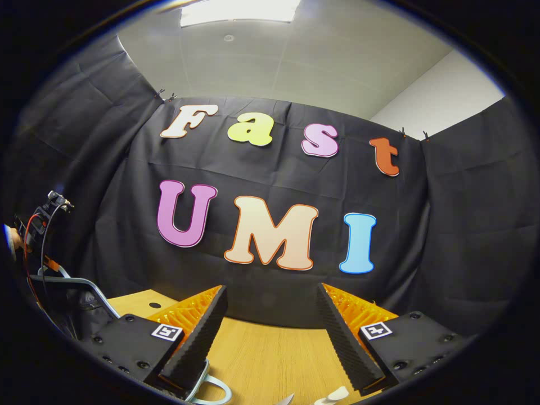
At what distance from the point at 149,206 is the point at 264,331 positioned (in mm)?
823

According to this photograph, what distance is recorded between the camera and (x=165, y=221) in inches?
27.42

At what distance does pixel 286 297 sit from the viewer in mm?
650

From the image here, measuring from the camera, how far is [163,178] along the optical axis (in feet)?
2.478

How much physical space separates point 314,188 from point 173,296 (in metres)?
0.881

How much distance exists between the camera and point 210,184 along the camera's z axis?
75.2cm

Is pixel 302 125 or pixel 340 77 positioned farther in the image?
pixel 340 77

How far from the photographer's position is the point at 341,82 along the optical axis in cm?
164.4

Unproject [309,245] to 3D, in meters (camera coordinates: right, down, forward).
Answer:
(0.165, 0.203, 0.714)

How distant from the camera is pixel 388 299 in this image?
643mm

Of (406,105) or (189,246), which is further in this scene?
(406,105)

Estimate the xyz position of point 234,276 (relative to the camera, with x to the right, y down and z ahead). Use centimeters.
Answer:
(-14.7, 34.1, 66.5)

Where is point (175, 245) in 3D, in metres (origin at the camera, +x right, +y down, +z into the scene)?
(-0.404, 0.205, 0.672)

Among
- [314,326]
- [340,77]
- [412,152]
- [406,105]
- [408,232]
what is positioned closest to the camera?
[314,326]

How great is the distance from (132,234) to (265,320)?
777 millimetres

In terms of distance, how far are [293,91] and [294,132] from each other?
1.712 m

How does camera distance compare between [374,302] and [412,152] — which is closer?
[374,302]

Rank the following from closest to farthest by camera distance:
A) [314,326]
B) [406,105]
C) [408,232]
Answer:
[314,326], [408,232], [406,105]

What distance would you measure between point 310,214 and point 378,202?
37.0 cm

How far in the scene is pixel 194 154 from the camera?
804 mm

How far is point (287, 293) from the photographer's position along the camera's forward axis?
2.145 ft

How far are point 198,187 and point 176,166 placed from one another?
19.5 centimetres

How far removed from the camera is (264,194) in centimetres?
76.3
